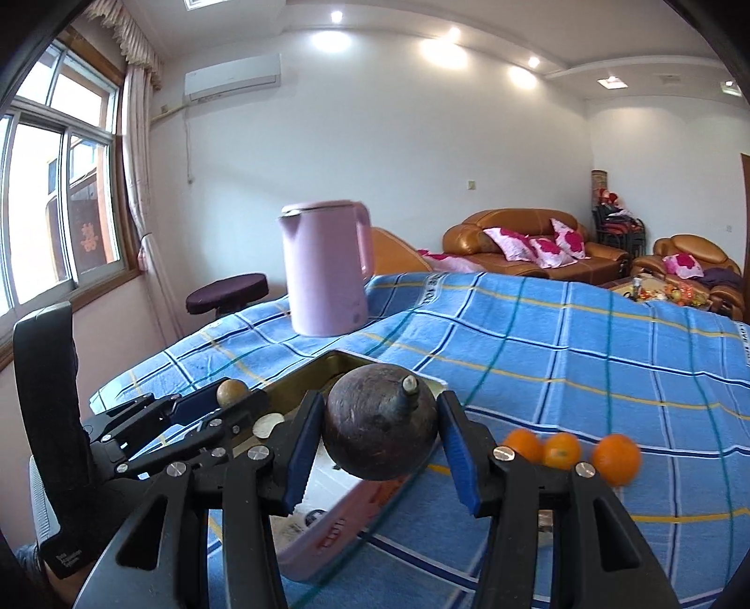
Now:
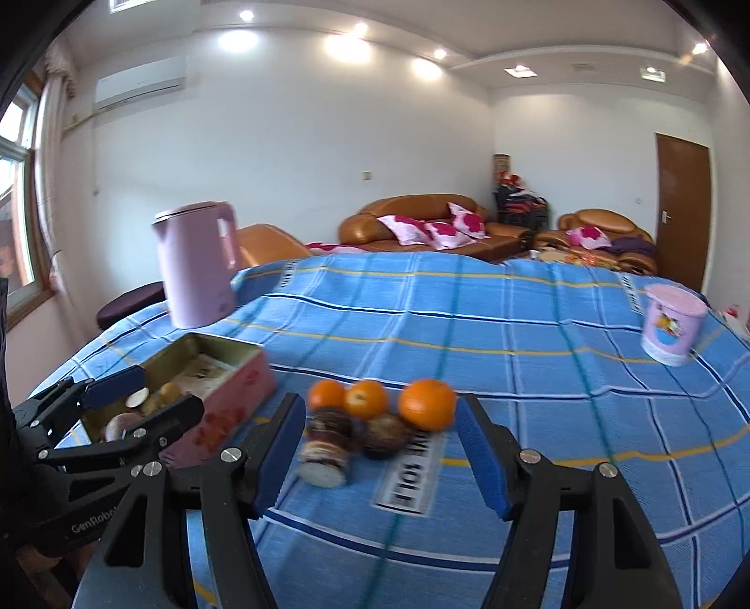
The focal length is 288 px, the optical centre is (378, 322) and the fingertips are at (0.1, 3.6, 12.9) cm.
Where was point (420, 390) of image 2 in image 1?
[611, 446]
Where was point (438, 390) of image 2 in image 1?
[627, 447]
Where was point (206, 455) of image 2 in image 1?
[375, 511]
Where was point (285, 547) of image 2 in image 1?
out of view
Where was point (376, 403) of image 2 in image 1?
[575, 458]
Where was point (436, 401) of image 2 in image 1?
[625, 457]
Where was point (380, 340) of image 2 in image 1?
[548, 380]
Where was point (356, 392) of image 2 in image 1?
[559, 448]
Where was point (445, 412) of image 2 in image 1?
[632, 469]
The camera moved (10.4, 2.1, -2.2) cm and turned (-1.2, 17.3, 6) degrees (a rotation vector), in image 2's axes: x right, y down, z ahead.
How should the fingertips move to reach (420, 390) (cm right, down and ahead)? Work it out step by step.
Match in image 1: (611, 446)
Lens distortion: too large to triangulate
Depth by eye ≈ 21.6 cm
Right of the camera ≈ 3.2 cm
Down from the camera ≈ 5.3 cm
Offset = (right, down, depth) - fingertips = (3.2, 5.3, 21.6) - (0.1, 3.6, 12.9) = (3.1, 1.7, 8.7) cm
Would the fingertips close on that exact spot? no
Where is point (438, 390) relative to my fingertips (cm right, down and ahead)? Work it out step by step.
Match in image 1: (627, 447)
Lens distortion: too large to triangulate
Depth by eye ≈ 21.4 cm
Right of the camera ≈ 4.7 cm
Down from the camera ≈ 5.3 cm
Offset = (right, down, depth) - fingertips = (4.7, 5.3, 21.4) - (0.1, 3.6, 12.9) = (4.6, 1.7, 8.5) cm
Would the fingertips close on that exact spot? no
